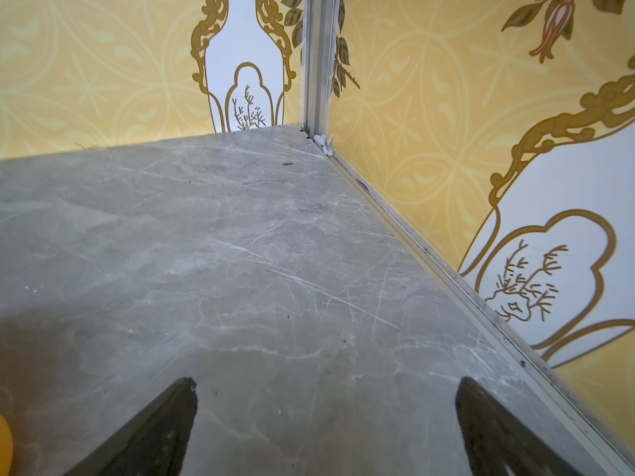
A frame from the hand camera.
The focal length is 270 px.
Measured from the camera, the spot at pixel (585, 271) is 22.2 cm away.
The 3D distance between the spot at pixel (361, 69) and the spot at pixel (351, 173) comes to 14.4 cm.
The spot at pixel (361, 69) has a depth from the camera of 40.1 cm.
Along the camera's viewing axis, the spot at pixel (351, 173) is 40.9 cm out.
